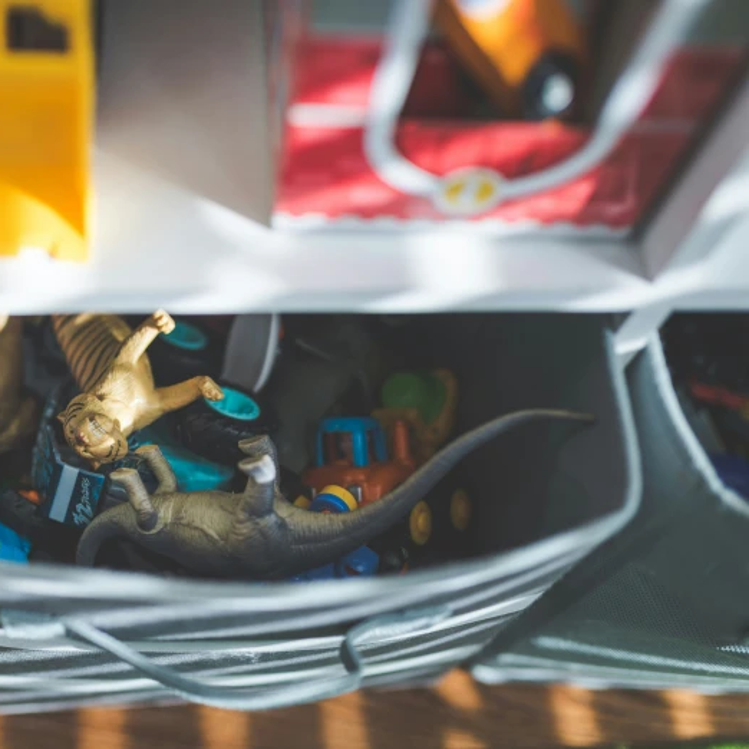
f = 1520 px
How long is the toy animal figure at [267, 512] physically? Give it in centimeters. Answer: 20.8 cm.
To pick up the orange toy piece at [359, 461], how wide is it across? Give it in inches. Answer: 1.8 in.
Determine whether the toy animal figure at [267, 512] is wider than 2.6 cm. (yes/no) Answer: Yes.
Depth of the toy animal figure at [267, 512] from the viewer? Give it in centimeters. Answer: 58.4 cm.
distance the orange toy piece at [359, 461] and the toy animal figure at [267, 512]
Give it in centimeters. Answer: 8.7 cm.
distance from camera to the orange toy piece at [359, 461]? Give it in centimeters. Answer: 65.7 cm.
